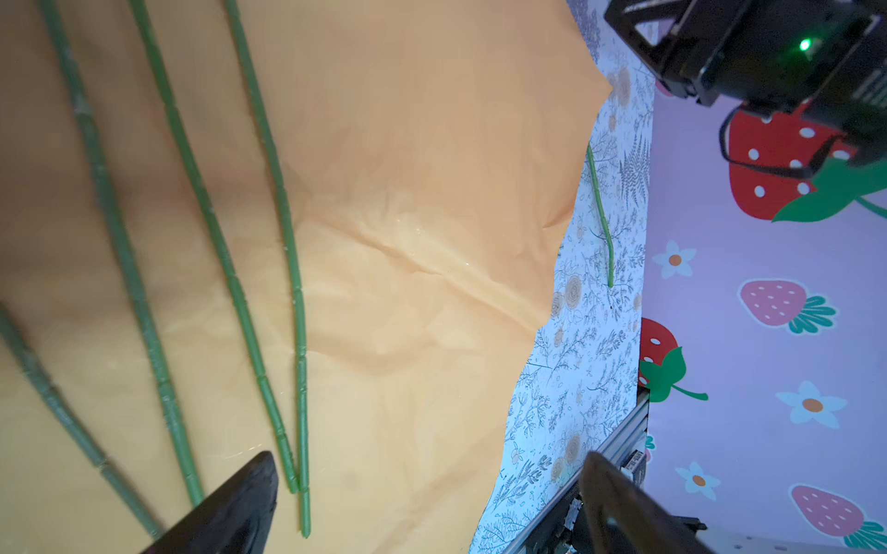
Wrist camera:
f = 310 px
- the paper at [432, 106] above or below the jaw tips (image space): above
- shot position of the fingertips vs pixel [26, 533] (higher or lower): higher
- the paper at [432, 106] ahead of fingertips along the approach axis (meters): 0.18
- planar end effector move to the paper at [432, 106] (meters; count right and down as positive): [0.00, -0.10]
